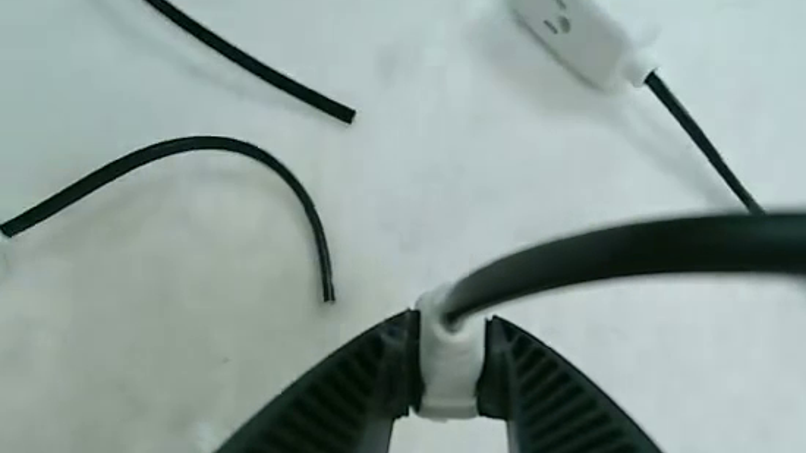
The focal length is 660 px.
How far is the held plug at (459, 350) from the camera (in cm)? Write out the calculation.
Real size ≈ 1.2 cm
Endpoints: (420, 351), (484, 350)
Size in the image = sqrt((484 - 420)^2 + (351 - 350)^2) = 64 px
Distance = focal length * real size / size in the image = 660 * 1.2 / 64 = 12.4 cm
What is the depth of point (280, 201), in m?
0.207
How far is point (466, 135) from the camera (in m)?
0.218
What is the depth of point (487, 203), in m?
0.209
